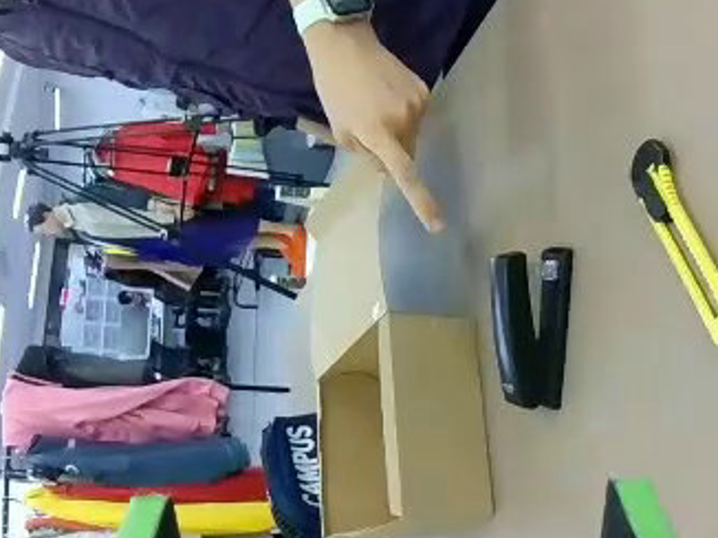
(1) The box at 410,424 and the knife at 686,243: which is further from the camera?
Solution: Looks like the box.
(2) The stapler at 516,349 and point 122,497: which is further from the camera?
Solution: Looks like point 122,497.
(3) Point 604,177 and point 531,133: which is further from the camera?
Solution: Looks like point 531,133.
(4) Point 205,82 and point 256,506: which is further from the camera?
Solution: Looks like point 256,506.
